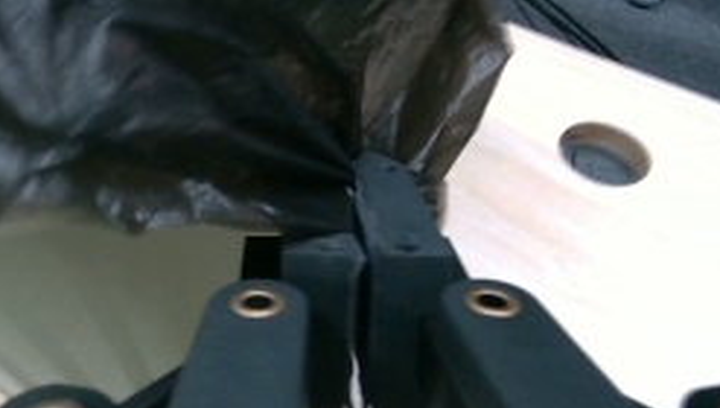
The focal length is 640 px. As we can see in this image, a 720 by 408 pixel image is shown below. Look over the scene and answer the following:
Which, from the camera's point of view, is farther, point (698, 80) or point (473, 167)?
point (698, 80)

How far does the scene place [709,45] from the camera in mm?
1509

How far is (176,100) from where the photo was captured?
0.294 ft

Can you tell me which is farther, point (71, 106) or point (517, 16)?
point (517, 16)

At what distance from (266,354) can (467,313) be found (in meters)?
0.02

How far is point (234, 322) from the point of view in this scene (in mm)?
68

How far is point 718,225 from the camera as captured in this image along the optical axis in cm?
35.8

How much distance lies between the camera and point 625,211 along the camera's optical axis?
0.36 metres

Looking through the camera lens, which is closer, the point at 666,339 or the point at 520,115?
the point at 666,339

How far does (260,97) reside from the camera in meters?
0.09

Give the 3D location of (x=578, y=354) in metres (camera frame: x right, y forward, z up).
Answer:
(0.021, 0.066, -0.015)

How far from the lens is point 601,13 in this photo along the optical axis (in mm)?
1567

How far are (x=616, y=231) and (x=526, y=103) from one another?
10.1 centimetres

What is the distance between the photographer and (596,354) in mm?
306

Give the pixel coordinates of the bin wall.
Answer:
[74, 304]

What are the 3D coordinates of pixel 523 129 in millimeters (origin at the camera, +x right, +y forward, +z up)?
(97, 394, 46)

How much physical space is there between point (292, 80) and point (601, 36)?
5.120 feet
